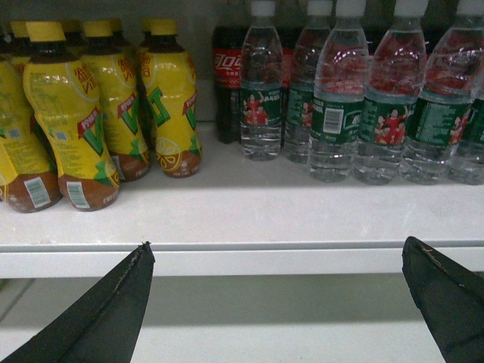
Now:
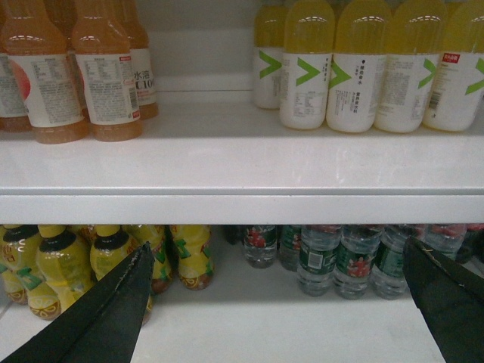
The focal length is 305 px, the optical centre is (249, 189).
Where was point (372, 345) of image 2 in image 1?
[412, 224]
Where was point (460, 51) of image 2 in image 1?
out of view
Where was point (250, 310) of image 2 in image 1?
[248, 194]
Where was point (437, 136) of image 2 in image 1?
out of view
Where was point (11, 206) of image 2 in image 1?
out of view
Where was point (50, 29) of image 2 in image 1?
out of view
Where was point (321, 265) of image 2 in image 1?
[340, 127]
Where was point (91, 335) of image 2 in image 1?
on the gripper
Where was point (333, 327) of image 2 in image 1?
[358, 208]
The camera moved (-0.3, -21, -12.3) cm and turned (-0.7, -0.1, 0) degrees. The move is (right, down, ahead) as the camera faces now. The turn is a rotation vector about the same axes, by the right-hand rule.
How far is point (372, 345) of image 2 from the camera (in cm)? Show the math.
Same point in image 1: (412, 224)
Lens distortion: small
With the camera's turn undone = (412, 224) rotated by (0.7, 0.1, 0) degrees = (412, 220)
Disparity in y = 220 - 345 = -125 px
Pixels from centre = 220 - 189 = 31 px
Depth = (focal length · move down - pixels from centre · move ahead) / disparity = (305 · (-21) - 31 · (-12.3)) / (-125) = (-6405 - (-381.3)) / (-125) = -6023.7 / (-125) = 48.2 cm
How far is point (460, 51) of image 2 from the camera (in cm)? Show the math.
Same point in image 1: out of view, so can't triangulate
Depth ≈ 37.0 cm
